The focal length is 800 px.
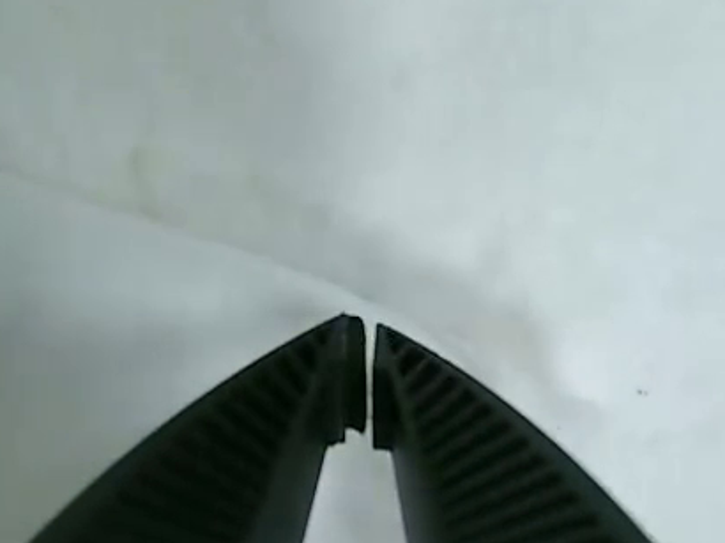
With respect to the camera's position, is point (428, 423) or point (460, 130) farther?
point (460, 130)

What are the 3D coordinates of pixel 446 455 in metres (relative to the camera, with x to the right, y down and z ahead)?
(0.011, 0.024, 0.104)

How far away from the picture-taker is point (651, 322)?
0.157m

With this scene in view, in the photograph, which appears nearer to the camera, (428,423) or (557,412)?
(428,423)

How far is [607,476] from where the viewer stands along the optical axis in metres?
0.170

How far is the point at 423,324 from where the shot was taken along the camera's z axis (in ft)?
0.530

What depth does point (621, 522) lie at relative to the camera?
89 millimetres

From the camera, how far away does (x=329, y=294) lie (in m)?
0.161

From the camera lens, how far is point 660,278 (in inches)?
6.07

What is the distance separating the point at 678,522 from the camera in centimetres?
17.3

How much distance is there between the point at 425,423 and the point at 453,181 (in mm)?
56

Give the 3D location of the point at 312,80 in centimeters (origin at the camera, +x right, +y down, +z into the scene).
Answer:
(-0.9, -3.5, 14.6)

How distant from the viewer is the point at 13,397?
174 mm

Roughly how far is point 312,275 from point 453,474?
0.068 meters

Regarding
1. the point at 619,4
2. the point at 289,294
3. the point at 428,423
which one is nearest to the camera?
the point at 428,423

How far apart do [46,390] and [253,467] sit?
0.090 meters

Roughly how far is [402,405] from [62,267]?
0.274 ft
